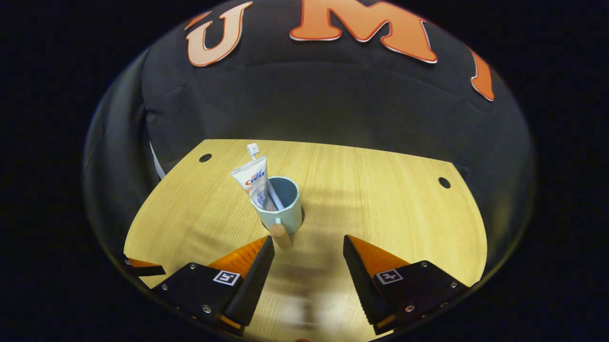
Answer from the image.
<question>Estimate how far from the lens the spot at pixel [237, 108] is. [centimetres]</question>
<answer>about 41.7 centimetres</answer>
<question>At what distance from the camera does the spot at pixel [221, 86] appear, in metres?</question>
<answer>about 0.351 metres</answer>
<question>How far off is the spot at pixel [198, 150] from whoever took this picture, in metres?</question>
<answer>about 0.529 metres</answer>
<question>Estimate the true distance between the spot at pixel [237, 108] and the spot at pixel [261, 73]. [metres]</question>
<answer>about 0.161 metres</answer>
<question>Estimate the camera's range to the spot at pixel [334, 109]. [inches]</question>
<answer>about 14.6 inches</answer>
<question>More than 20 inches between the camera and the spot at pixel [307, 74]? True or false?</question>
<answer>false</answer>
